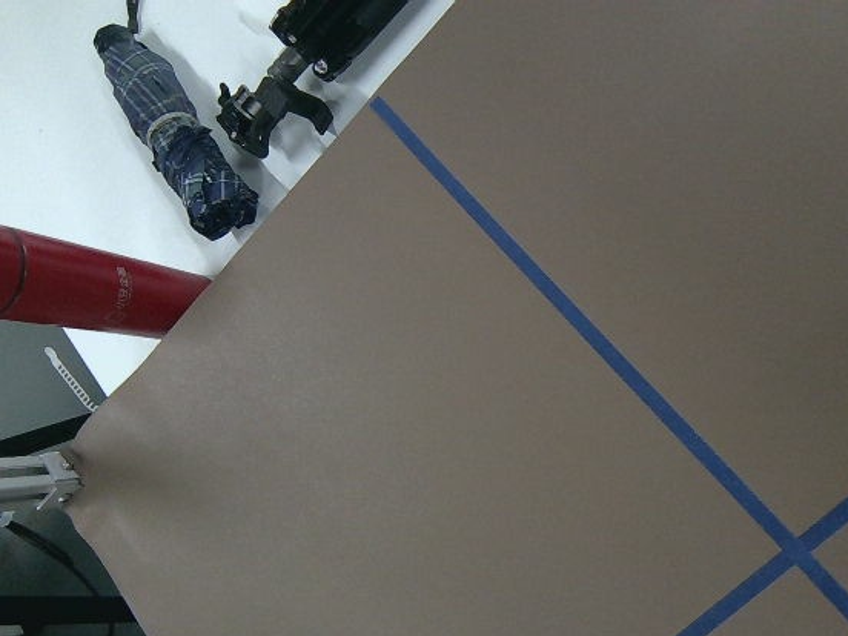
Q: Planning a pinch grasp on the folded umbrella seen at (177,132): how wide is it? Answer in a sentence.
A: Measured across, the folded umbrella seen at (177,132) comes to 5 centimetres.
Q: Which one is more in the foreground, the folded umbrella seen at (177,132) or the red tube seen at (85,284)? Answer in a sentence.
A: Of the folded umbrella seen at (177,132) and the red tube seen at (85,284), nearest the camera position is the red tube.
